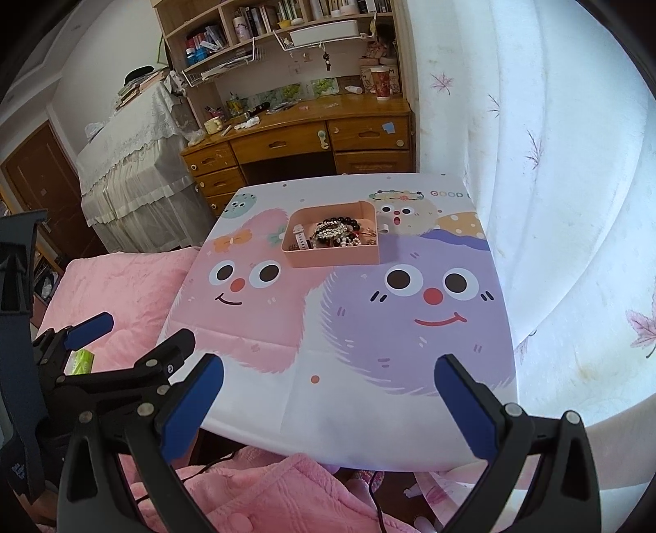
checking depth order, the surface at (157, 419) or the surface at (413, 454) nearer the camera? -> The surface at (157, 419) is nearer the lens.
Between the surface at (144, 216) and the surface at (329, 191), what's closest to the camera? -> The surface at (329, 191) is nearer the lens.
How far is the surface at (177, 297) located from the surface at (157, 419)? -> Somewhere around 532 mm.
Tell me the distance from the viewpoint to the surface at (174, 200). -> It's 1237 mm away.
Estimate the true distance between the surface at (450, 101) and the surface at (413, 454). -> Around 742 mm, point to point.
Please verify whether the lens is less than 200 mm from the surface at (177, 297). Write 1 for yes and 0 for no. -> 0
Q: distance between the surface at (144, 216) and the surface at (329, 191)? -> Roughly 1507 mm in a straight line.
